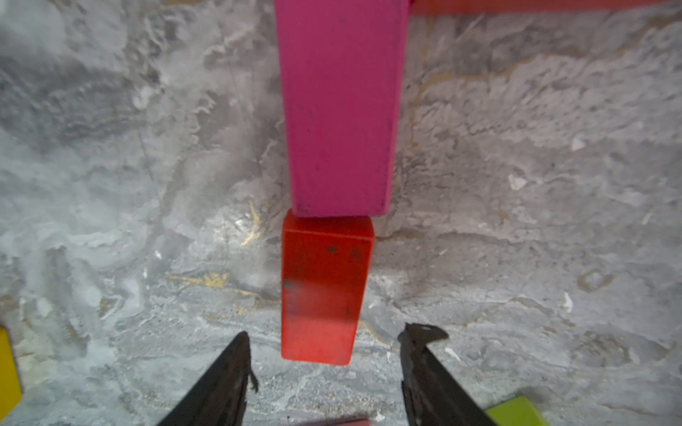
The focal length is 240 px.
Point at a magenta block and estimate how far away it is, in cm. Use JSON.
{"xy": [339, 39], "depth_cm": 5.1}
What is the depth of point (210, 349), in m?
0.117
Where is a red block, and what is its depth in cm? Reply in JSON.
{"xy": [328, 246], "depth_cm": 7.1}
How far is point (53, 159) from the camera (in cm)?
7.7
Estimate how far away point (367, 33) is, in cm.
5.0
